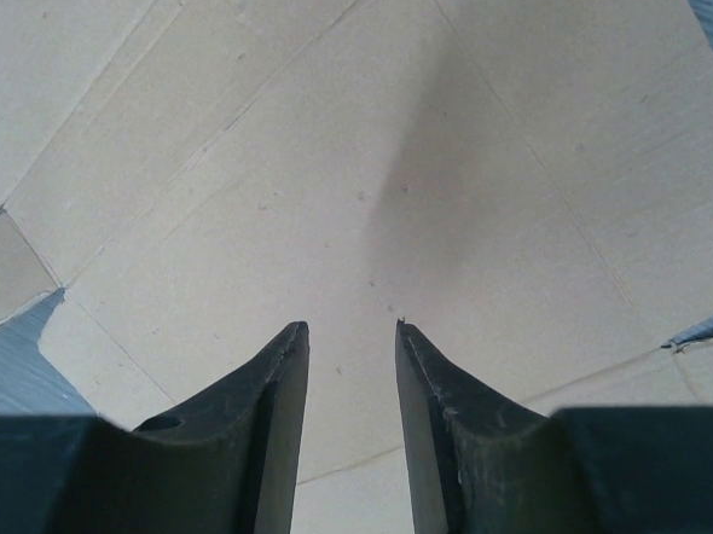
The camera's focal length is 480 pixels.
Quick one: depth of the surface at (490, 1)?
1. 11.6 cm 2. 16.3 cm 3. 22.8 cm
2.
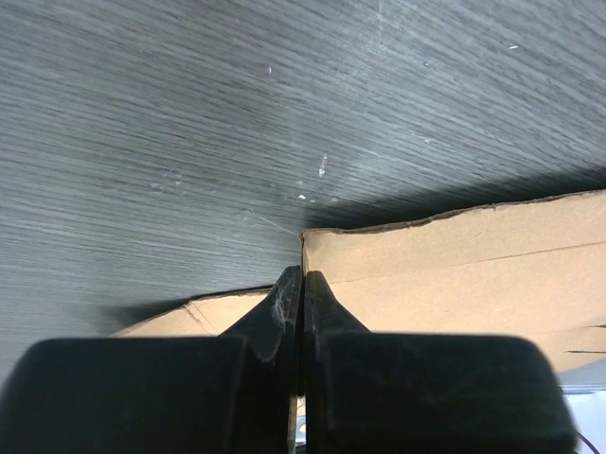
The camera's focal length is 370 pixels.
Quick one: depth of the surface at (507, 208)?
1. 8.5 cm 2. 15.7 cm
2.
